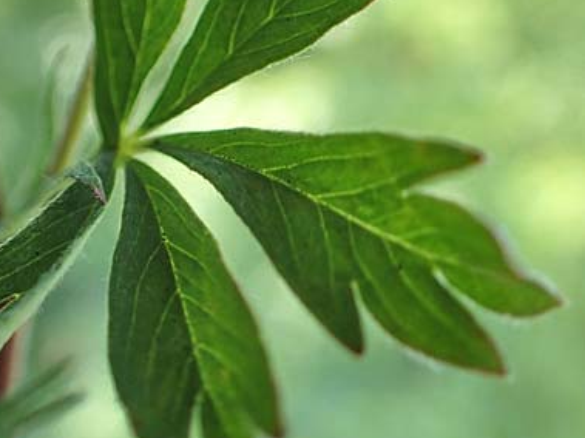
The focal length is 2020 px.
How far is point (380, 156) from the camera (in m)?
0.194
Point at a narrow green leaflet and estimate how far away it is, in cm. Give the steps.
Location: (366, 233)
Opposite edges: (162, 138), (533, 313)
Size in pixels = √((533 − 162)² + (313 − 138)²) = 410 px
Real size ≈ 4.0 cm
Depth = focal length × real size ÷ size in pixels = 2020 × 4.0 ÷ 410 = 19.7 cm
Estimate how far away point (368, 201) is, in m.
0.197
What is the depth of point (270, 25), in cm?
19.9
